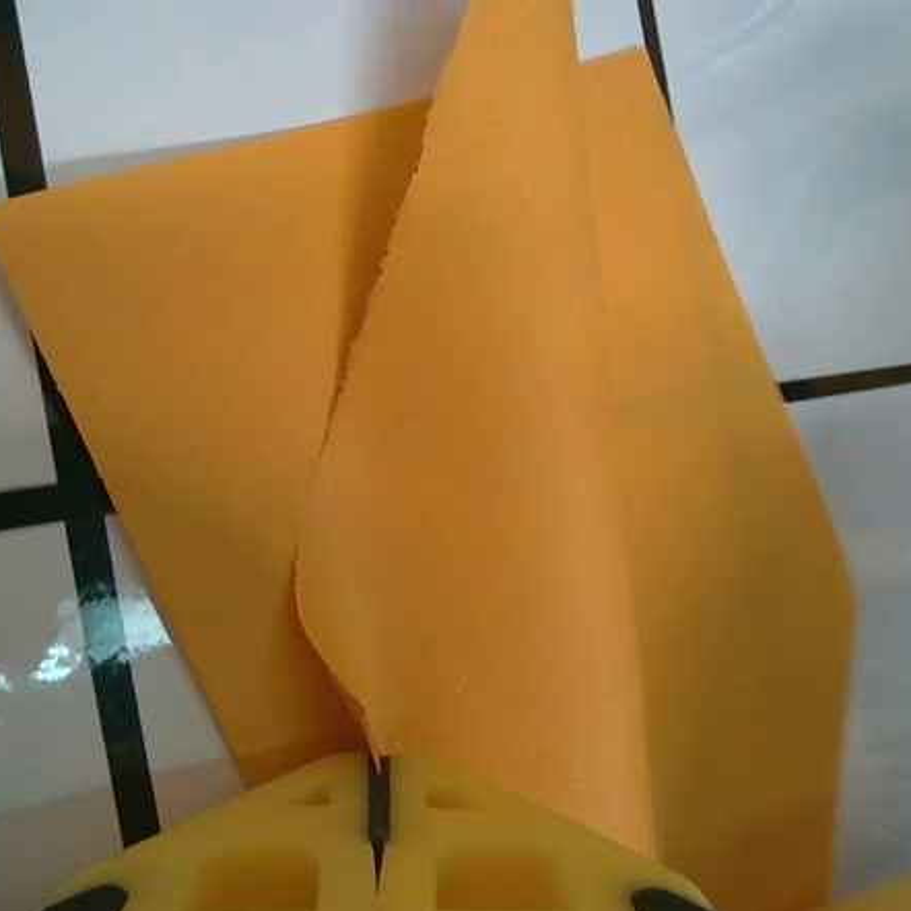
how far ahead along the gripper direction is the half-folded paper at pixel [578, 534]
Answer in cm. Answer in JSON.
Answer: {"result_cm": 2.0}
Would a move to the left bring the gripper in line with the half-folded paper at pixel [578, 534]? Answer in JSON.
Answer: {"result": false}
